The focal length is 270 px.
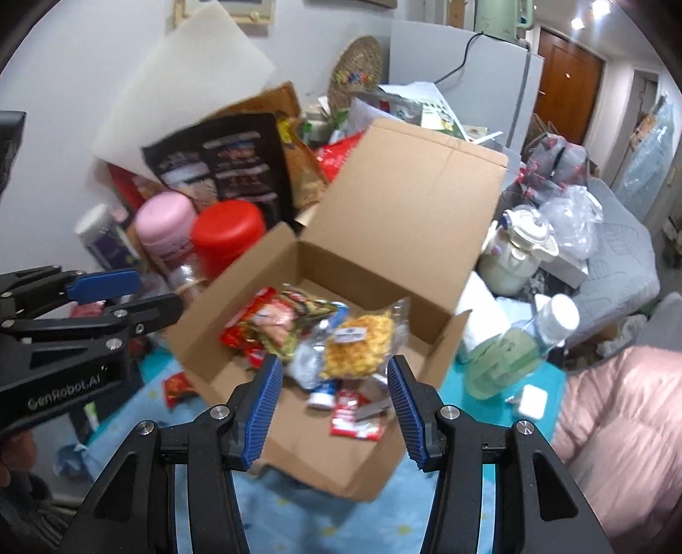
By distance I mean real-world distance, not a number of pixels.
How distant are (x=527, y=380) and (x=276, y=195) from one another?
48.5 cm

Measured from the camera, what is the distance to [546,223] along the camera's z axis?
12.87 inches

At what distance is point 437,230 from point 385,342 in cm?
15.6

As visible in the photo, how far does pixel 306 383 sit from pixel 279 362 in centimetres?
20.8

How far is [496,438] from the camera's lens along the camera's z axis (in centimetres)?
6.3

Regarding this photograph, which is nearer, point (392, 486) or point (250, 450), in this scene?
point (250, 450)

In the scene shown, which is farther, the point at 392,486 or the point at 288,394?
the point at 288,394

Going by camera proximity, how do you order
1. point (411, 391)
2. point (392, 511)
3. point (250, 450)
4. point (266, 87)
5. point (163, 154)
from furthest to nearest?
1. point (266, 87)
2. point (163, 154)
3. point (392, 511)
4. point (411, 391)
5. point (250, 450)

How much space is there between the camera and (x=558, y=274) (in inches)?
17.53

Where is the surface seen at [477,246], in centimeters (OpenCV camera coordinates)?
(17.0, -4.0, 29.9)

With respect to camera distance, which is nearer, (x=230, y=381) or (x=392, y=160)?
(x=230, y=381)

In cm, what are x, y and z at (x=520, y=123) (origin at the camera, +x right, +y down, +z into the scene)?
(58.0, -50.4, 60.6)

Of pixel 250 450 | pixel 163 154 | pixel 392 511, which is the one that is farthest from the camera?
pixel 163 154

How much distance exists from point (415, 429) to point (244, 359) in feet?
1.067

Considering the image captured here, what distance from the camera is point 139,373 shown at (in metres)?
0.318

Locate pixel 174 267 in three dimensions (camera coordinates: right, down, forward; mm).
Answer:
(-269, -18, 369)

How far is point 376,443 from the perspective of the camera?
273 mm

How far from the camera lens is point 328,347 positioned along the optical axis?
1.019 feet

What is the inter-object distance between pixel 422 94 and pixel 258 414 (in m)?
0.727

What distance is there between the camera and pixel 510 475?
0.160 feet

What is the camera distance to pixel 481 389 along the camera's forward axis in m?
0.289

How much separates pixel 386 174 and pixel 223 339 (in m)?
0.318

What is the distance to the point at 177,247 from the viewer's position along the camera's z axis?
1.146 feet
